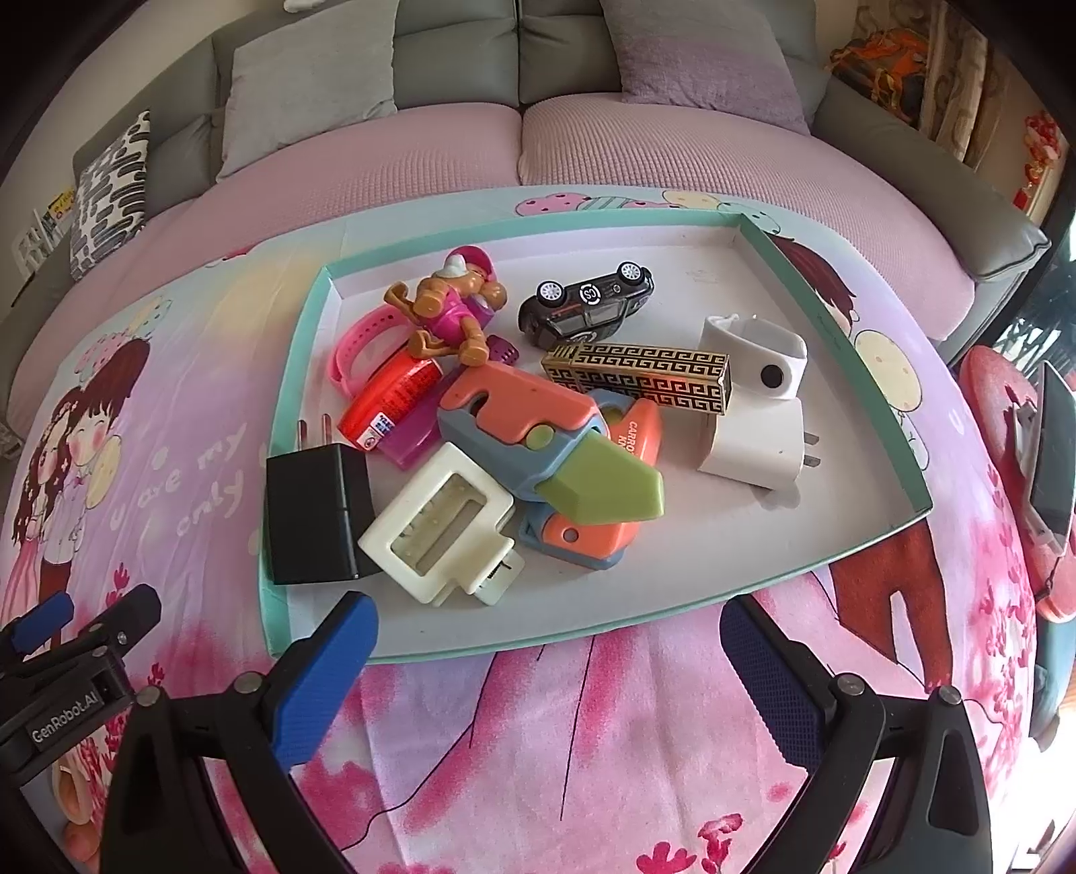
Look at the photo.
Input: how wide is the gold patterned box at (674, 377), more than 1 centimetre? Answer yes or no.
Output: Yes.
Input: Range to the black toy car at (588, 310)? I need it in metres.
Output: 0.182 metres.
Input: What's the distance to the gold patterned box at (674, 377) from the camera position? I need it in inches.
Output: 5.7 inches.
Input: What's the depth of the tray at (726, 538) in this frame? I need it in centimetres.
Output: 15.7 centimetres.
